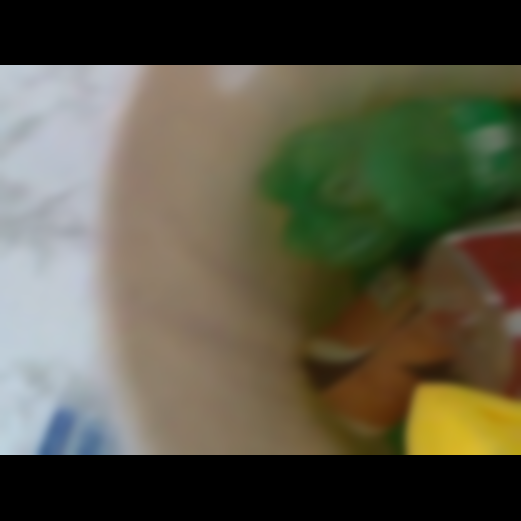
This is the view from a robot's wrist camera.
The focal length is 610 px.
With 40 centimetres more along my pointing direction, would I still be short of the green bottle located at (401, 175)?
no
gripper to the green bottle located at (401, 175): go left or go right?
right
